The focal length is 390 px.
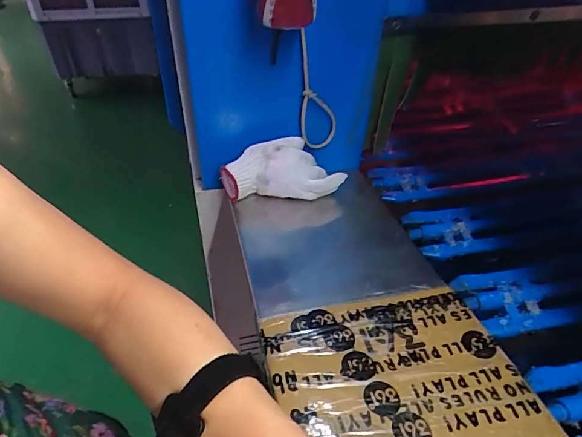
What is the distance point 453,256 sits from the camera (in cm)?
60.6

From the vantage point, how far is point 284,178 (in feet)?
1.989

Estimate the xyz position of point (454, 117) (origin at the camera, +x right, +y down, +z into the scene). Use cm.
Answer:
(38.3, -23.7, 95.7)

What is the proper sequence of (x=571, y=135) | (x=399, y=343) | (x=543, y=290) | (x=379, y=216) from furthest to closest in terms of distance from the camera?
1. (x=571, y=135)
2. (x=379, y=216)
3. (x=543, y=290)
4. (x=399, y=343)

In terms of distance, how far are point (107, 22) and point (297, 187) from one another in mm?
2469

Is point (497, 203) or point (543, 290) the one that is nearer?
point (543, 290)

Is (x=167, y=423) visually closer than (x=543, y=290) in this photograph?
Yes

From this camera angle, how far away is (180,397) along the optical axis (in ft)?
0.817

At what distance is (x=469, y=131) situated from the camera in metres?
0.883

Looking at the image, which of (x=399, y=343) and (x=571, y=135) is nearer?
(x=399, y=343)

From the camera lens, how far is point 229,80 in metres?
0.689

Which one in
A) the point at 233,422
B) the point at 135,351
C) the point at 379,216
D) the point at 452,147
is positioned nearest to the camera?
the point at 233,422

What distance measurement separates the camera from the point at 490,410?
0.385 meters

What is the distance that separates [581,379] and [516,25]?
552 mm

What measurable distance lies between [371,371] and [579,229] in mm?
469

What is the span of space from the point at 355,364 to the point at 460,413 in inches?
4.02

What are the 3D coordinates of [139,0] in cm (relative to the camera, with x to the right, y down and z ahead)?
(-90.9, -130.7, 230.7)

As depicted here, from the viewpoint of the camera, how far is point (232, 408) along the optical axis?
23.6 cm

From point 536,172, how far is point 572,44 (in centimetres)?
23.2

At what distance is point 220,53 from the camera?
658mm

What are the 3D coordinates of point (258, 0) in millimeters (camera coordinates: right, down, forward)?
(-41, -267, 481)

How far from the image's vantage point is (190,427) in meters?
0.239

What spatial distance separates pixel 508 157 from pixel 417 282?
16.37 inches
